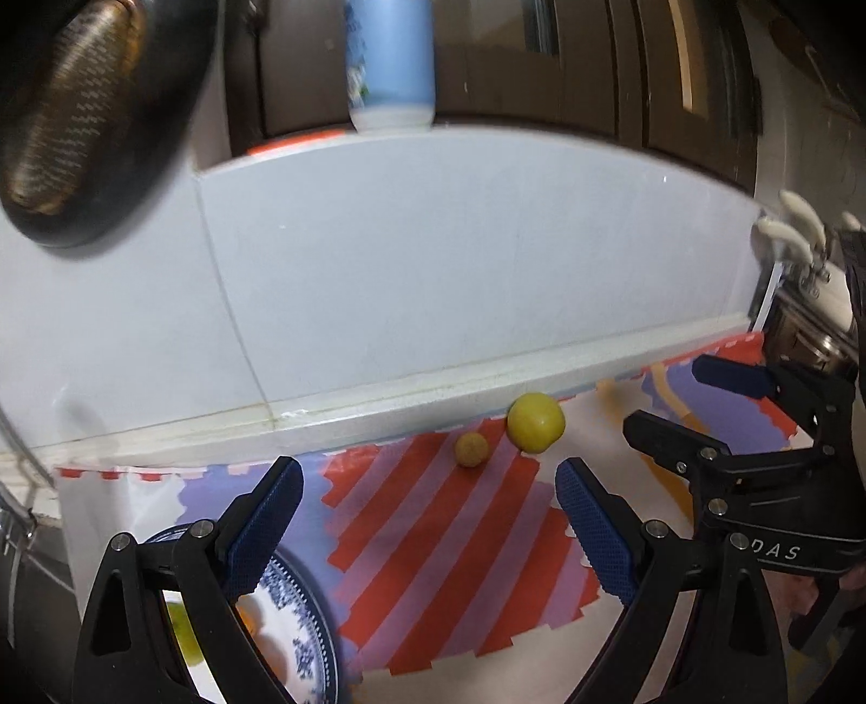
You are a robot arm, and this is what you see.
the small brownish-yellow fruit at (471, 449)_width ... 3.0 centimetres
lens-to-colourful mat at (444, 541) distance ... 21.5 centimetres
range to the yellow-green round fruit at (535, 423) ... 25.3 centimetres
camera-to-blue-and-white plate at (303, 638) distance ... 14.5 centimetres
